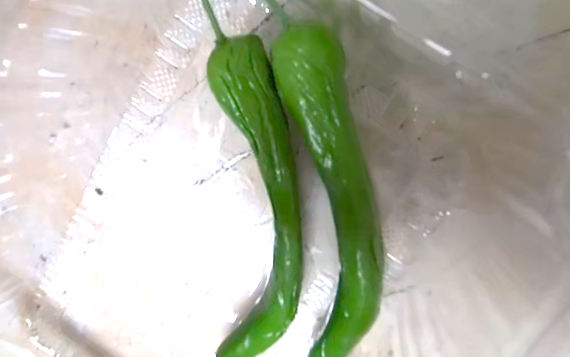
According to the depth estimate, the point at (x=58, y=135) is 16.3 cm from the camera.
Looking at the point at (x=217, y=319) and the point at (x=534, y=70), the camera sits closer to the point at (x=534, y=70).
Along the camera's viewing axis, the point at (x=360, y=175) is 13.9 cm out.
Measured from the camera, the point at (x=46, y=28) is 15.7 cm away.
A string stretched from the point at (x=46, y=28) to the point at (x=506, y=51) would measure 14.3 cm.
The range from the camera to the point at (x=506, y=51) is 14.1 cm.
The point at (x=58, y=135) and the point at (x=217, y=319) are 8.0 cm apart.
